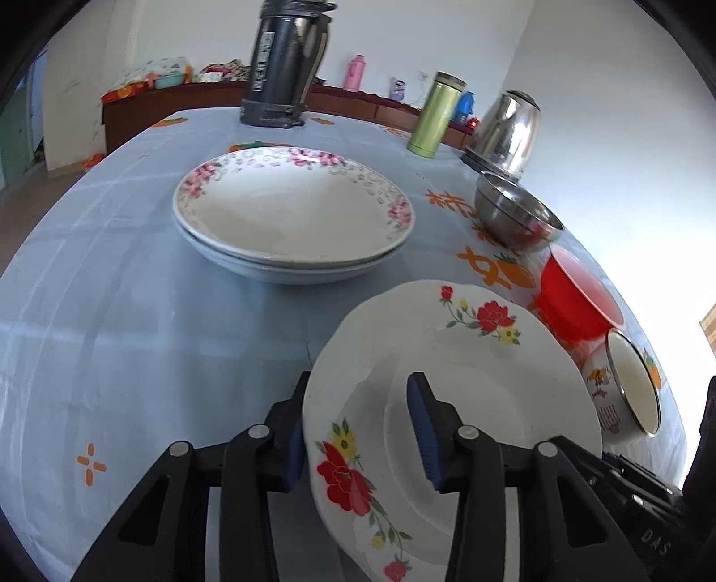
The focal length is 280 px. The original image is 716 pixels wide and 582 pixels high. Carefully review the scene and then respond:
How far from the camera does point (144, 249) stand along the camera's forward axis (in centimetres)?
15.1

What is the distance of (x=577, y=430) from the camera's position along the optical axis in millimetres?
116

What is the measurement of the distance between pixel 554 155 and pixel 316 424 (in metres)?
2.41

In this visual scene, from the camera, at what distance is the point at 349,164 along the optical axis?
23.6cm

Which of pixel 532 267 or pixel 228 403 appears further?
pixel 532 267

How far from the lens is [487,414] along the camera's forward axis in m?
0.14

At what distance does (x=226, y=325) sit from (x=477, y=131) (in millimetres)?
691

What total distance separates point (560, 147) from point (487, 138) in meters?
1.75

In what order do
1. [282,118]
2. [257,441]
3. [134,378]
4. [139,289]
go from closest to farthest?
[257,441]
[134,378]
[139,289]
[282,118]

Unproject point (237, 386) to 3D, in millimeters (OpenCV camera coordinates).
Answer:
(-58, 37, 116)

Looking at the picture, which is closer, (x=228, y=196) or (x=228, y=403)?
(x=228, y=403)

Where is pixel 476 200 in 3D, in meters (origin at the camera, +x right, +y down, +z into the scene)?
(0.141, -0.131, 0.298)

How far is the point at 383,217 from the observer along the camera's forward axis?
21.3cm

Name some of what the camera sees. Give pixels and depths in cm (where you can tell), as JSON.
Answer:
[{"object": "blue tablecloth", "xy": [134, 323], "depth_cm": 11.7}, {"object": "wooden sideboard", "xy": [179, 96]}, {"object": "dark thermos", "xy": [284, 63]}, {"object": "steel kettle", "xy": [504, 130], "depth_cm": 47.3}, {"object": "green flask", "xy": [436, 114], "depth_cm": 41.5}]

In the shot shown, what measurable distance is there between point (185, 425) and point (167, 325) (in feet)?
0.19

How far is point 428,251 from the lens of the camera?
0.23 m

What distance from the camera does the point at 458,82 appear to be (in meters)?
0.36

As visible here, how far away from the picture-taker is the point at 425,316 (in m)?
0.15
